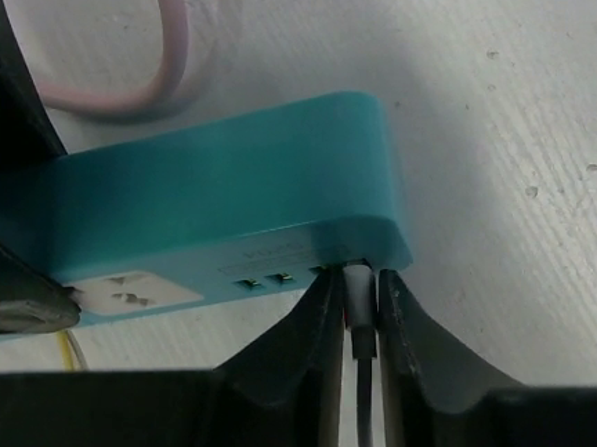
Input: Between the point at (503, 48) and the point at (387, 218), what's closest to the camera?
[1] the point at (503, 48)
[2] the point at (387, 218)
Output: [2]
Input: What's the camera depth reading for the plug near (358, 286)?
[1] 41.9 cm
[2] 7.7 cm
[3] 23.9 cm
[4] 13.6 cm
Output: [4]
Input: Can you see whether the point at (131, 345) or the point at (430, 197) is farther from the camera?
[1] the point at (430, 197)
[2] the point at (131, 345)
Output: [2]
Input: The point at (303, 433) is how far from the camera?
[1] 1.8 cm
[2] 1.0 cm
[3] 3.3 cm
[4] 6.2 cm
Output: [4]
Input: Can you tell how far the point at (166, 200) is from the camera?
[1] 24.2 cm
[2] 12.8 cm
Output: [2]
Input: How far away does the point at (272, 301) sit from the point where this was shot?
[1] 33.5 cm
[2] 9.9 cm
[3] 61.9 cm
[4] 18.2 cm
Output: [4]
